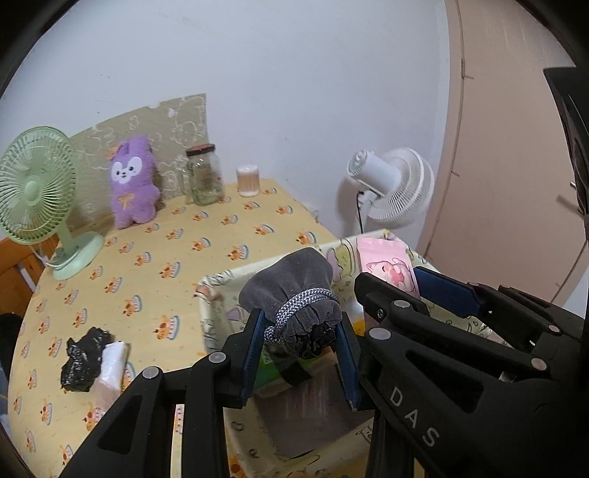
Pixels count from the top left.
**For this image, determine the depth of the point at (x=166, y=206).
Options: 23 cm | 35 cm | 52 cm | 77 cm**
52 cm

**Which is closer: the point at (x=472, y=334), the point at (x=484, y=217)?
Options: the point at (x=484, y=217) | the point at (x=472, y=334)**
the point at (x=472, y=334)

**What's the depth of the point at (x=243, y=117) in this frame?
Options: 75 cm | 52 cm**
52 cm

**The point at (x=236, y=86) or the point at (x=368, y=258), which one's closer?
Options: the point at (x=236, y=86) | the point at (x=368, y=258)**
the point at (x=368, y=258)

**What distance is there between the point at (x=166, y=206) and the point at (x=236, y=86)?
Options: 19 cm | 37 cm | 10 cm | 73 cm**
37 cm

**How far off is the point at (x=476, y=211) from whoever took this picture?
Options: 79 cm | 221 cm | 369 cm | 132 cm**
79 cm

**How far apart, point to point, are the point at (x=243, y=117) and the point at (x=484, y=217)?
Options: 104 cm | 60 cm**
104 cm

